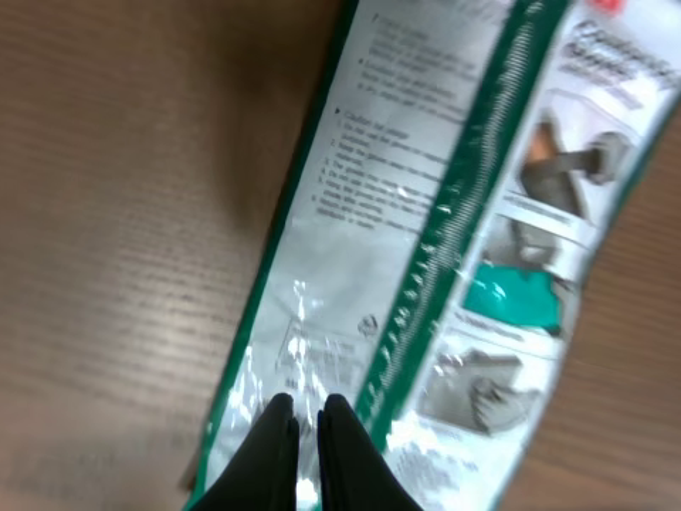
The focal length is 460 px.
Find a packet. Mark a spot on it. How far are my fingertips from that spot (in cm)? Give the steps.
Where the fingertips would meet: pixel (300, 419), depth ≈ 9.5 cm
Packet: pixel (494, 101), depth ≈ 16.3 cm
Forward = object depth − fingertip depth = 16.3 − 9.5 = 6.8 cm
Right of the fingertips ≈ 6.8 cm
Down from the fingertips ≈ -8.9 cm
Straight-line distance = √(forward² + right² + down²) = √(6.8² + 6.8² + (-8.9)²) = 13.1 cm
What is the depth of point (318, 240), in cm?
17.4
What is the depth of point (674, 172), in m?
0.193
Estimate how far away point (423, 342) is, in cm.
18.0
